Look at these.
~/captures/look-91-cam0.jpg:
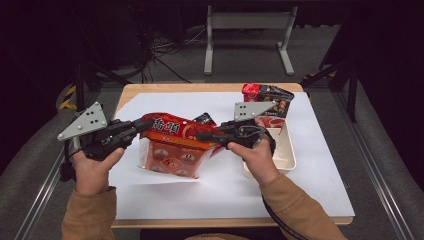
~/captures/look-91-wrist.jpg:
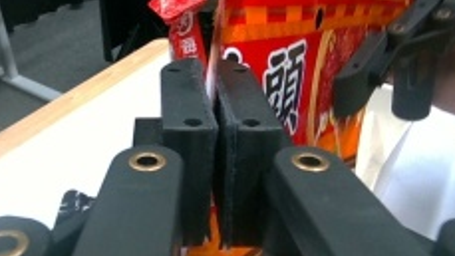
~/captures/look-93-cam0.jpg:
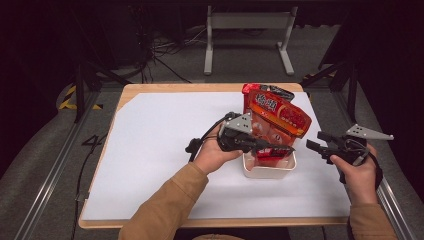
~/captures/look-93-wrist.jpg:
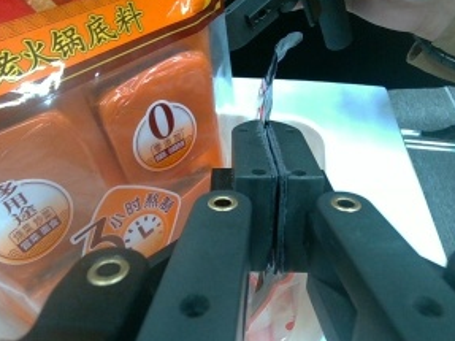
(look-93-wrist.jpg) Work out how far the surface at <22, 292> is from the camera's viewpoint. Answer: About 15.1 centimeters.
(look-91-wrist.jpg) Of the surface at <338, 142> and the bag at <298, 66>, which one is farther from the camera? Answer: The surface at <338, 142>.
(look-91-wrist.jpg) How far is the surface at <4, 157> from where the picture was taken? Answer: About 50.6 centimeters.
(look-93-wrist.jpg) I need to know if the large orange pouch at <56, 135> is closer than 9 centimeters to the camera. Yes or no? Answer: No.
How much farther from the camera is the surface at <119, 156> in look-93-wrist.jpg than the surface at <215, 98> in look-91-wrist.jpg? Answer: 5.5 centimeters.
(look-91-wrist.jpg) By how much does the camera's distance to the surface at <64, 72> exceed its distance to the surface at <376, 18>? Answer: About 180.9 centimeters.
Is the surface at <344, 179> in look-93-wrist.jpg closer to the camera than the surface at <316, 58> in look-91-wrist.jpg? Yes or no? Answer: No.
